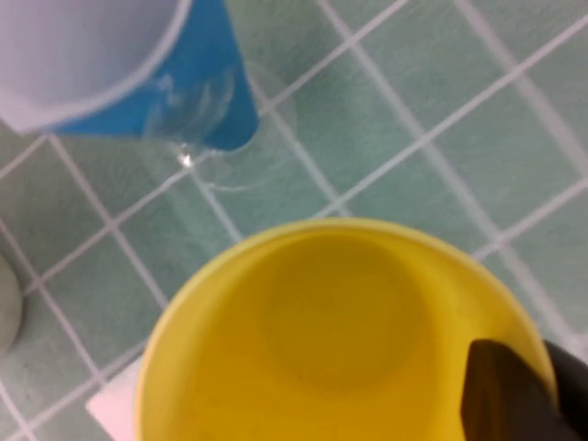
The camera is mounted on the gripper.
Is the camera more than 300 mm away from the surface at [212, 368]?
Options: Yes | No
No
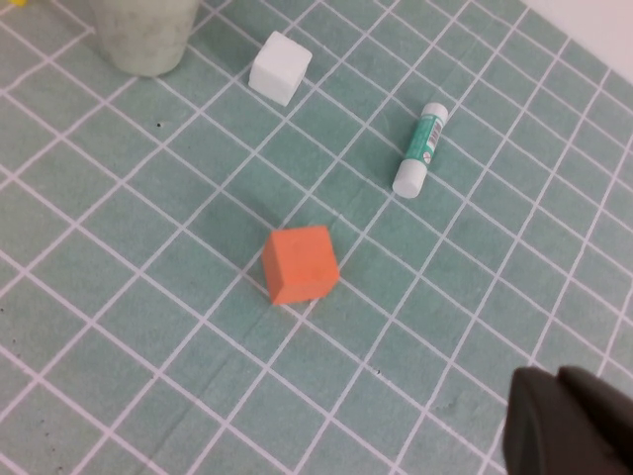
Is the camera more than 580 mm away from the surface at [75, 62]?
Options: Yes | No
No
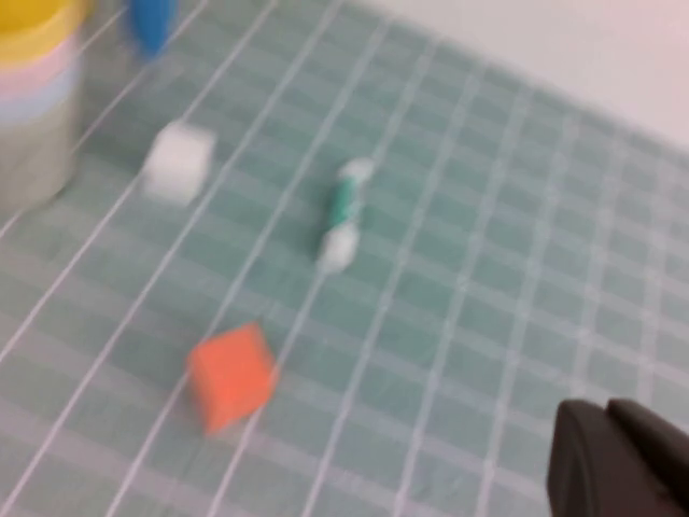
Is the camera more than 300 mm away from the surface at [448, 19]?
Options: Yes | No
Yes
